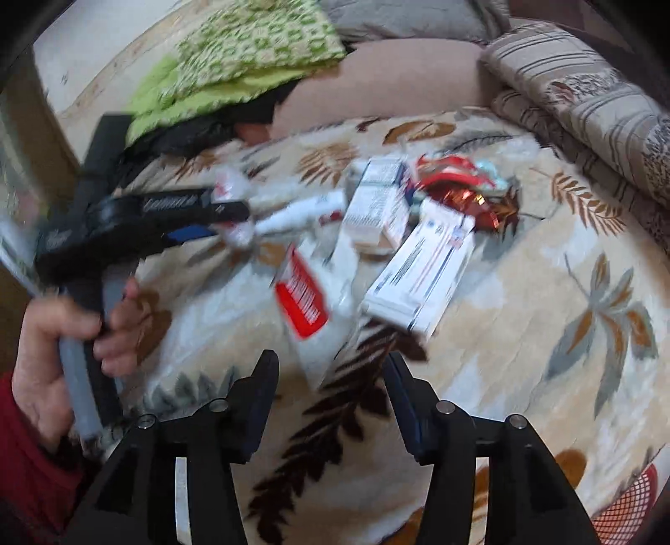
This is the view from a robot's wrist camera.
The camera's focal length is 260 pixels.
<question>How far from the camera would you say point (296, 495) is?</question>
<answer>Somewhere near 0.112 m.</answer>
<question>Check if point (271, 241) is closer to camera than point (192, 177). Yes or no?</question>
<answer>yes</answer>
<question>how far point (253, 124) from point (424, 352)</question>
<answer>It comes to 0.623 m.</answer>
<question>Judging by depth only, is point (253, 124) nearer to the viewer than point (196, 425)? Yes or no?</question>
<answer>no</answer>
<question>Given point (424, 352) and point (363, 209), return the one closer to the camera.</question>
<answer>It looks like point (424, 352) is nearer.</answer>
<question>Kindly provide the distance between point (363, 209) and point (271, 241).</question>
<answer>The distance is about 0.116 m.</answer>
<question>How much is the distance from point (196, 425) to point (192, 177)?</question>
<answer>approx 0.546 m</answer>
